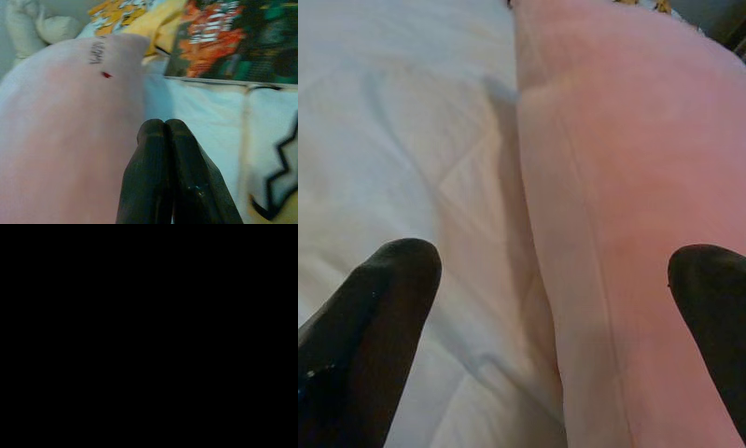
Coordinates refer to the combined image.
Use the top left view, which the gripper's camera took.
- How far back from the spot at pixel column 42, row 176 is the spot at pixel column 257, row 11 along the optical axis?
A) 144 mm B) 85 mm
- B
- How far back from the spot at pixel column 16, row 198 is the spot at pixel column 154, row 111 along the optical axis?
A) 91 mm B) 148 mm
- B
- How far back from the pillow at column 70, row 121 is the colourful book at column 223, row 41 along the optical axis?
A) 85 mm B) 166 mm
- A
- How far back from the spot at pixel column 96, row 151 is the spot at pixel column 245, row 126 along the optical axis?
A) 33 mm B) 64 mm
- A
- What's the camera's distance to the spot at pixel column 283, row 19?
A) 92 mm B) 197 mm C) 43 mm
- B
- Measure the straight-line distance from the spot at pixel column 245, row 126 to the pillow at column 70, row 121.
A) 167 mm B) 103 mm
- A
